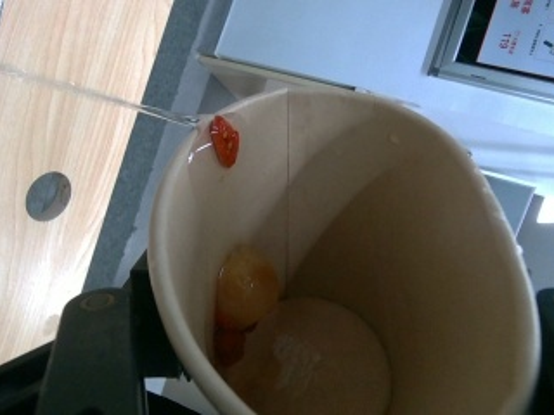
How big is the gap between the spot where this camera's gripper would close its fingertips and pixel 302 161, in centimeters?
2.2

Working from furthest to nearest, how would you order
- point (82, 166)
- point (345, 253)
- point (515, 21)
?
point (515, 21), point (82, 166), point (345, 253)

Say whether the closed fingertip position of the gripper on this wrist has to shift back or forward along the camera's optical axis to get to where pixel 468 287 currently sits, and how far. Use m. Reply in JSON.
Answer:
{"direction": "back", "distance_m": 0.031}

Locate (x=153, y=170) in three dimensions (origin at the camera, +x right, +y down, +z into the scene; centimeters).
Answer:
(-49.9, -15.0, 152.1)

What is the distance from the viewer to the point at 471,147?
1.66m

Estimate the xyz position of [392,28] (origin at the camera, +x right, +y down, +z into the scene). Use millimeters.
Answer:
(420, -653, 1362)

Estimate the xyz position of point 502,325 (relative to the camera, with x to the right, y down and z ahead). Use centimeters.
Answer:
(4.1, 2.2, 6.7)

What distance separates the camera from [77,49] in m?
0.33

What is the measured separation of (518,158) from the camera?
1.58 meters

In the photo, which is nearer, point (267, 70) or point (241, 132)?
point (241, 132)

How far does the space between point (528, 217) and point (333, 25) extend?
4.802 ft

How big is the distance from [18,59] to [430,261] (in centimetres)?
33.2

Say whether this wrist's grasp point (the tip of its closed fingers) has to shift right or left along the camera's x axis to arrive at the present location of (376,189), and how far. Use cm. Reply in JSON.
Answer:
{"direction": "right", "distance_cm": 2.1}

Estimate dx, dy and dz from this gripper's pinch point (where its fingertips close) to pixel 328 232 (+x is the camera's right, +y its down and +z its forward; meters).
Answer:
(0.009, 0.003, 0.026)

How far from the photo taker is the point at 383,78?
1.38 metres

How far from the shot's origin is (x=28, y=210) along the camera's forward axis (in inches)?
13.45

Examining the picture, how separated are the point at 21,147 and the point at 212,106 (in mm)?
1525

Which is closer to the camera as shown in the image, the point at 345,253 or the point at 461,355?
the point at 461,355

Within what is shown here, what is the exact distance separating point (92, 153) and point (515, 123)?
4.460 ft

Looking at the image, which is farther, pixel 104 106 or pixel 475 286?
pixel 104 106

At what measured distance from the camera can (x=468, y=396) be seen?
2.72 inches

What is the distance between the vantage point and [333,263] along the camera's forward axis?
5.72 inches

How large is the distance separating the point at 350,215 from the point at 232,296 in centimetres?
4.8

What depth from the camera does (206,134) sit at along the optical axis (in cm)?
8.9

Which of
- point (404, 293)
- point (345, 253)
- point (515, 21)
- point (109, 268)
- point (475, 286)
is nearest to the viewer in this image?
point (475, 286)

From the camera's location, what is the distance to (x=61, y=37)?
0.32 metres

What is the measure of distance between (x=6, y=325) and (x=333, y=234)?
371 millimetres
